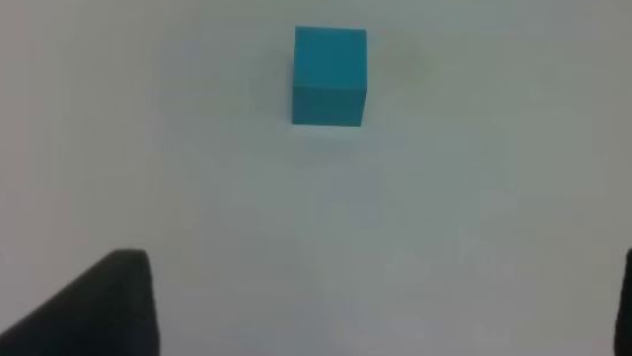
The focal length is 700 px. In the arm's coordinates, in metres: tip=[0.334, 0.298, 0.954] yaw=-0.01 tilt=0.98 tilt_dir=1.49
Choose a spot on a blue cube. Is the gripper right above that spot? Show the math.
Blue cube: at (330, 56)
Where the gripper would land: below the image
Offset right in the image ≈ -0.007 m
Offset up in the image ≈ 0.179 m
Image right, in the arm's axes = (cos(yaw), sin(yaw)) = (cos(-0.01), sin(-0.01)) = (1.000, -0.010)
Image up, in the arm's axes = (-sin(yaw), cos(yaw)) = (0.010, 1.000)
Move = offset right · image right + offset up · image up = -0.007 · (1.000, -0.010) + 0.179 · (0.010, 1.000) = (-0.005, 0.179) m
Goal = tip + move = (0.334, 0.298) + (-0.005, 0.179) = (0.329, 0.477) m
Distance to move = √((-0.005)² + 0.179²) = 0.179 m
Lined up (within 0.02 m)? 0.179 ≥ 0.02, so no
